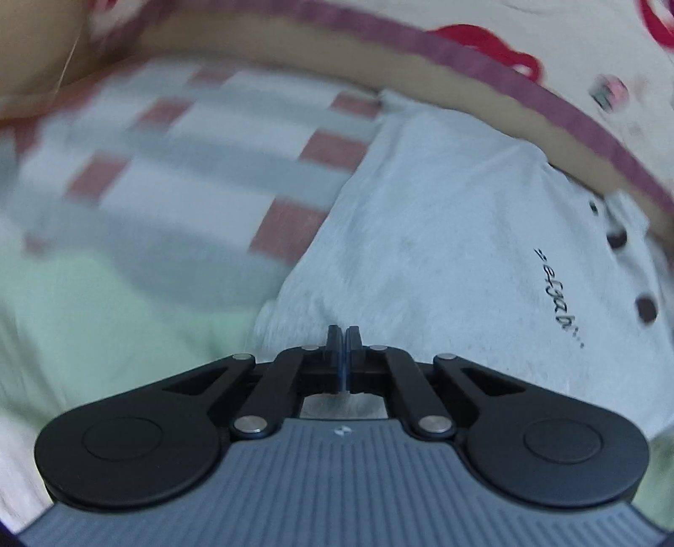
> Give the depth of the checked cloth at 177,160 relative to the camera. Measure in m. No need to be exact. Just the number.
0.29
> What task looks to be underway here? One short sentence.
The gripper seems to be handling or folding a piece of pale fabric.
> between point 457,124 and point 224,179 which is further from camera
point 457,124
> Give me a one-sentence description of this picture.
A black and grey two-fingered gripper is in front of a pale cloth with small dark lettering, with a checked fabric and a white fabric with red patterns behind it.
> Estimate depth: point 584,147. Measure in m. No need to be exact. Just the number.
0.40
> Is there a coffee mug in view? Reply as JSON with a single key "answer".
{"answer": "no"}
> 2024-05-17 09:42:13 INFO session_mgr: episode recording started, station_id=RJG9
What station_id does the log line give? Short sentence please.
The station_id is RJG9.
> Measure the straight-line distance from point 553,98 to the checked cloth at 177,160. Measure in m. No need to be exact. Just the number.
0.55
